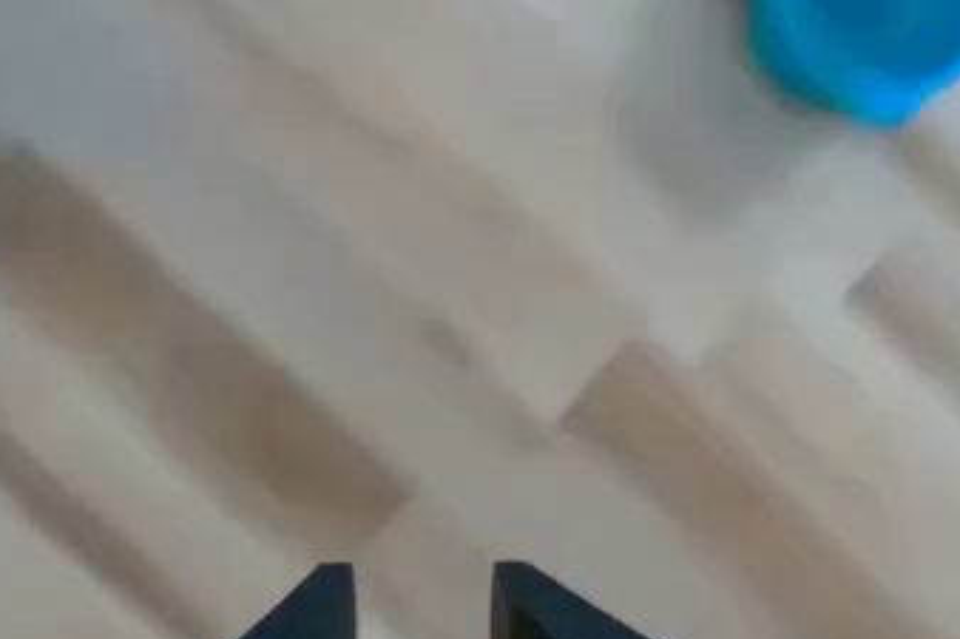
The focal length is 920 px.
Query: What's the distance between the gripper's fingertips and the light blue cup located at (881, 1)? Reply in plain English.
Result: Looks like 0.261 meters.
